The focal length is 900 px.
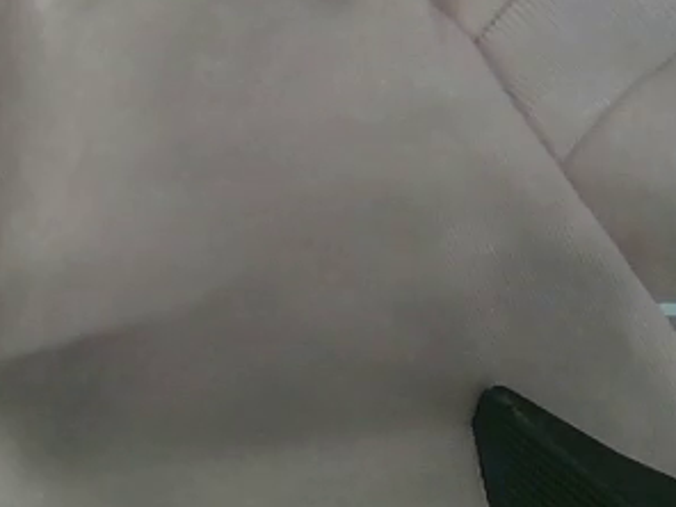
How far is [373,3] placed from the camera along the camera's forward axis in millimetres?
136

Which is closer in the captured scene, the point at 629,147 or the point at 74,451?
the point at 629,147

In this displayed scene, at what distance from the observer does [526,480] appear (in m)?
0.130

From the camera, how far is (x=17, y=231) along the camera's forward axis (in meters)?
0.151

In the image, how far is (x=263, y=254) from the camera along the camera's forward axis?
0.486 ft

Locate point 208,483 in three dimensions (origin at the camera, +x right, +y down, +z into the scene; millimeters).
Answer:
(-24, 42, 160)

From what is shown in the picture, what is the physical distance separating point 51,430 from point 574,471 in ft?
0.312

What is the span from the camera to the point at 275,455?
0.516 feet

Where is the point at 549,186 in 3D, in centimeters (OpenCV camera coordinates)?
(3.2, -1.0, 14.1)

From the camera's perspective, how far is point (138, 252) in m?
0.150

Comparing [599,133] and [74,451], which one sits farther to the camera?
[74,451]

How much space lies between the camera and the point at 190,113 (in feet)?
0.469

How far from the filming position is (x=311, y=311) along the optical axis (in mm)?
150

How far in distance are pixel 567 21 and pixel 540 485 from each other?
0.066 m

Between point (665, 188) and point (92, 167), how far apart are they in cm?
9.0

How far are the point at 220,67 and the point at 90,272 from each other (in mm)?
42

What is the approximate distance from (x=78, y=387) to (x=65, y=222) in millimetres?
30

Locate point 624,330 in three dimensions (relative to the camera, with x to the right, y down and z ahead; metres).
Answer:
(0.045, 0.012, 0.146)

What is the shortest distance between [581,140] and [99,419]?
94 millimetres

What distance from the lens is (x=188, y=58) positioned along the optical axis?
141 millimetres
